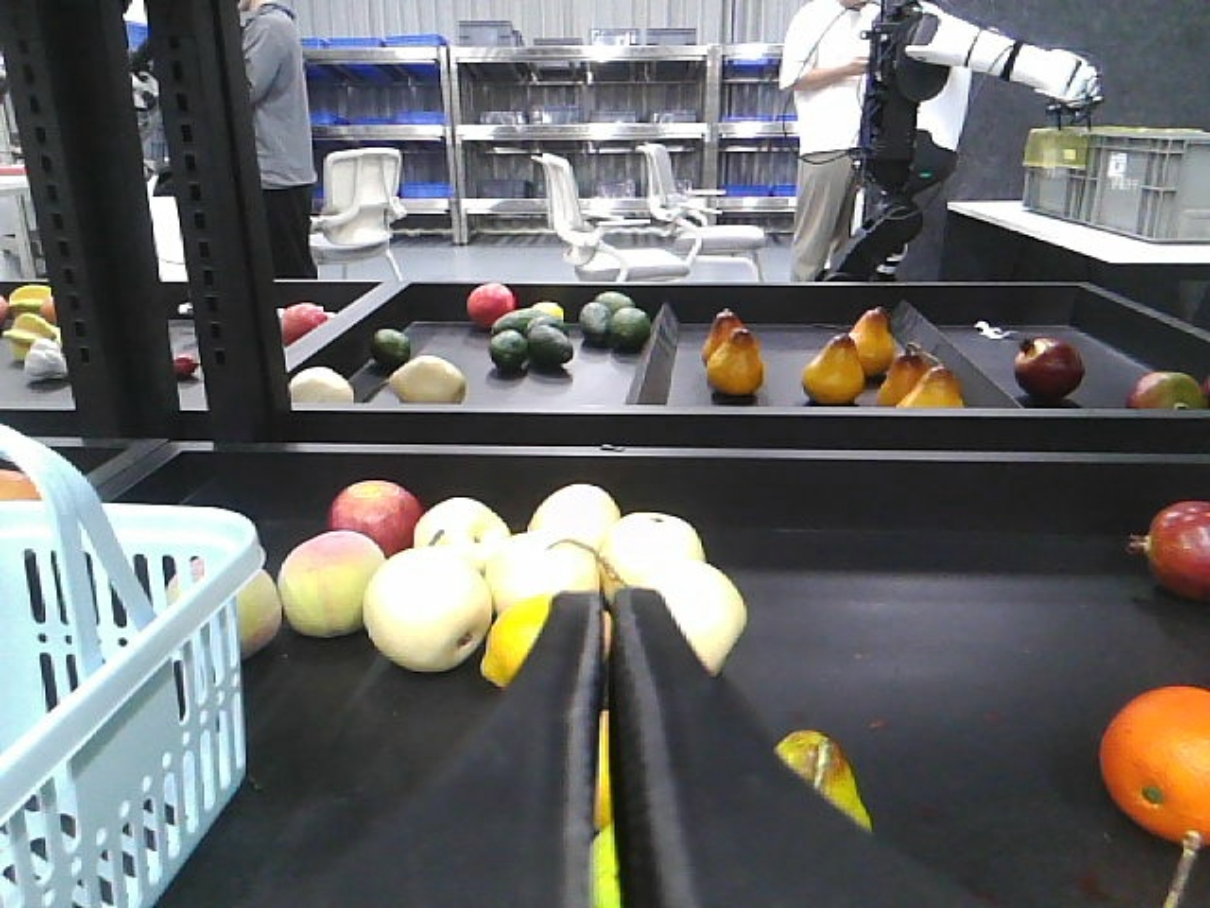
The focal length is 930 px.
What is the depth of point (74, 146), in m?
0.837
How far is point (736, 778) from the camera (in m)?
0.075
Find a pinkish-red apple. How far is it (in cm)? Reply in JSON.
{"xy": [380, 509], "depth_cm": 75.5}
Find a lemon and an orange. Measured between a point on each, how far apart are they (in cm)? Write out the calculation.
Lemon: at (515, 632), depth ≈ 58.8 cm
Orange: at (1158, 742), depth ≈ 47.7 cm
Offset in the image plane ≈ 33.7 cm
Depth offset = 58.8 - 47.7 = 11.1 cm
Straight-line distance = sqrt(offset in the image plane^2 + depth offset^2) = sqrt(33.7^2 + 11.1^2) = 35.5 cm
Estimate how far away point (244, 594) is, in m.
0.645
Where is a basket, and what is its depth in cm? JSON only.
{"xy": [120, 708], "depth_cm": 39.6}
